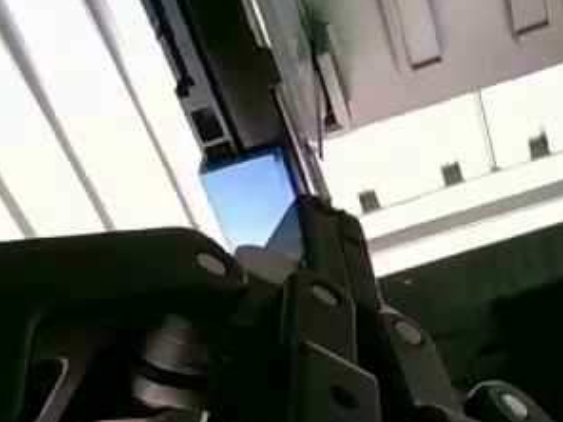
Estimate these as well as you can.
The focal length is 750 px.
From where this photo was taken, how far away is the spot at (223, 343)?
0.112m.
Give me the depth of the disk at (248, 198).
0.181m.
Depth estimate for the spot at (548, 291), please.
1.320m.
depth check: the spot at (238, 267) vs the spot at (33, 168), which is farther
The spot at (33, 168).
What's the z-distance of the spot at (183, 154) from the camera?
0.348m.
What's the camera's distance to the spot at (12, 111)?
0.338m.
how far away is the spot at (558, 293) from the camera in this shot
1.322m.
